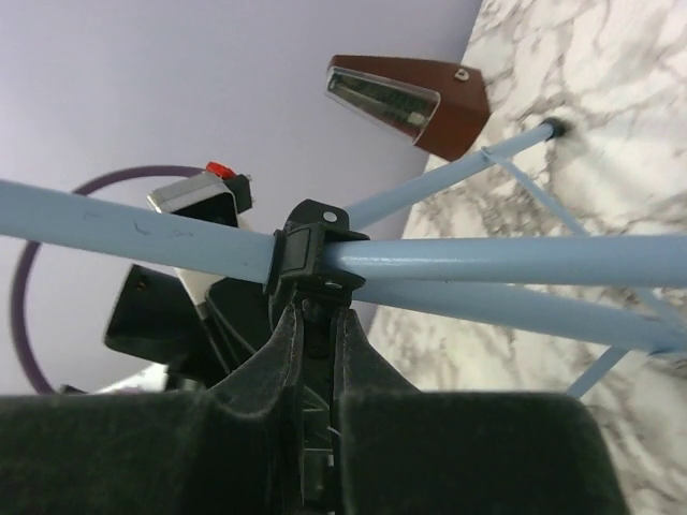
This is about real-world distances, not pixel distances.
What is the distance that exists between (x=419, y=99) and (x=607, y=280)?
460 mm

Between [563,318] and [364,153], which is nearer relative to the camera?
[563,318]

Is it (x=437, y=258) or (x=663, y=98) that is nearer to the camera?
(x=437, y=258)

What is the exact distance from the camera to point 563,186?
370 millimetres

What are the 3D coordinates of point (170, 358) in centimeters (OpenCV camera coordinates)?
(-13.1, 7.3, 31.1)

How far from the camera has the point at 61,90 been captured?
2.025 ft

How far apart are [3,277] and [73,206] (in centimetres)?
76.6

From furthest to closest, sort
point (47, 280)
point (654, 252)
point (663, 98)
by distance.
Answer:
point (47, 280) > point (663, 98) > point (654, 252)

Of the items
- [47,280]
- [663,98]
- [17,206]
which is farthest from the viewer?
[47,280]

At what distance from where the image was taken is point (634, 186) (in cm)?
29.9

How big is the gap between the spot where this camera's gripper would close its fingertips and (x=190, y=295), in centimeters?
12.1

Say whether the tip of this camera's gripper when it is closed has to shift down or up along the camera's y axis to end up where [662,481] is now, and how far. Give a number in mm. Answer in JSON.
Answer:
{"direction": "down", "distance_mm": 109}

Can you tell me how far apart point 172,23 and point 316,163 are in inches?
11.46

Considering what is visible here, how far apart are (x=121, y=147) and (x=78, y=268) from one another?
23.2 centimetres

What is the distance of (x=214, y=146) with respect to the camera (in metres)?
0.68

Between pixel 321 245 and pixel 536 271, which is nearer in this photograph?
pixel 536 271

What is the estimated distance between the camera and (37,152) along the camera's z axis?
0.65 meters

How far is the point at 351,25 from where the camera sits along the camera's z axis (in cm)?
63.5

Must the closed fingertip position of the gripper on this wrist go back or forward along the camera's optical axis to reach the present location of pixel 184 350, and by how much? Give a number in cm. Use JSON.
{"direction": "forward", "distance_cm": 15.3}

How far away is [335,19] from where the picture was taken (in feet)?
2.07

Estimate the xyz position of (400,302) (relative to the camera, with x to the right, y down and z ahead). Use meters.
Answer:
(0.021, 0.016, 0.166)

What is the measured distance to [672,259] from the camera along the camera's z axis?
10.1cm

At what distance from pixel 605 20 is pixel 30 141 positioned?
2.511 ft

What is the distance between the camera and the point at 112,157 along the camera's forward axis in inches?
26.12

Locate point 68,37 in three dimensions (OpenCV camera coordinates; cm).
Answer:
(-39.7, -31.9, 59.2)

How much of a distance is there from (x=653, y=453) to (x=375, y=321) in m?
0.55

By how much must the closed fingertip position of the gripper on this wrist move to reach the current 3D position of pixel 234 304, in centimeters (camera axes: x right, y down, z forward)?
(-5.4, 0.4, 7.5)
